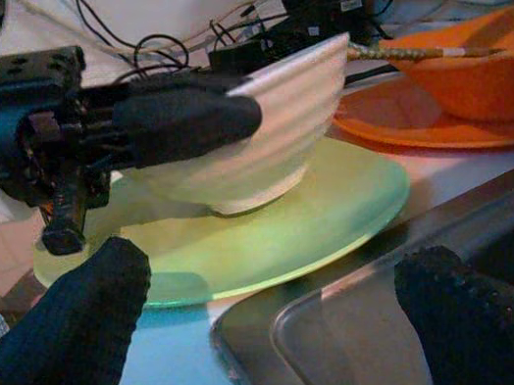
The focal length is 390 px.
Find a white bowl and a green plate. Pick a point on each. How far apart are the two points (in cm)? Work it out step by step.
White bowl: at (247, 173), depth ≈ 19.2 cm
Green plate: at (208, 257), depth ≈ 21.9 cm
Gap across the image ≈ 4.8 cm
Depth gap = 21.9 - 19.2 = 2.7 cm
Straight-line distance = √(gap across the image² + depth gap²) = √(4.8² + 2.7²) = 5.5 cm
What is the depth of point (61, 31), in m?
0.64
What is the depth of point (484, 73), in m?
0.25
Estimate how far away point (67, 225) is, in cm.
13.8
